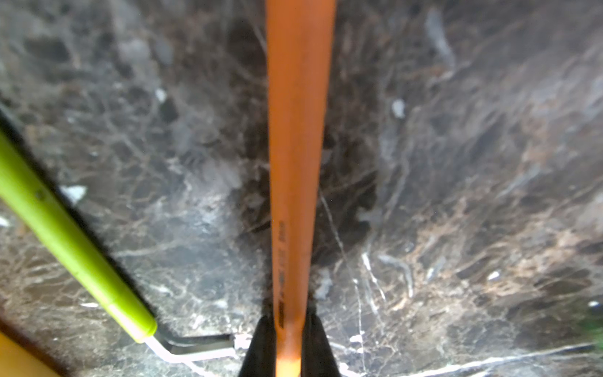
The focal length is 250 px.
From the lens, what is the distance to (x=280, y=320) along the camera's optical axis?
0.258 ft

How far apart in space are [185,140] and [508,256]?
0.100 meters

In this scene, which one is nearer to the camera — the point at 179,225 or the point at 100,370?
the point at 179,225

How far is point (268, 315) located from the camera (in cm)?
9.5

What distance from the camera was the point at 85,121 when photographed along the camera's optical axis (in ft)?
0.165

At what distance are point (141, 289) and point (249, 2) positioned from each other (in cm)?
8.9

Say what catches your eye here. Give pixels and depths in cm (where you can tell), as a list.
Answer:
- green hex key (25, 190): 5.3 cm
- orange-sleeved hex key (296, 148)

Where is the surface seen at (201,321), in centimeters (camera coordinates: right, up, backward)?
(-4.0, -4.9, -9.6)

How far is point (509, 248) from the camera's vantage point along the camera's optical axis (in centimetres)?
8.0

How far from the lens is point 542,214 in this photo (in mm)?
73

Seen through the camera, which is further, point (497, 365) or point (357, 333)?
point (497, 365)

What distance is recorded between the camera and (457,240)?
0.077 meters

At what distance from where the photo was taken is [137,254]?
7.4 centimetres

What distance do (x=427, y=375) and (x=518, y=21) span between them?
14.4 centimetres

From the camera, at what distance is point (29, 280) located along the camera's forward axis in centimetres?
7.8

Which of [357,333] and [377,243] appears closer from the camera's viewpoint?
[377,243]

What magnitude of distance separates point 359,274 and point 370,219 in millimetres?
23

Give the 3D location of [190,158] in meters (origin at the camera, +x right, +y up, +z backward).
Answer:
(-0.027, 0.007, -0.057)
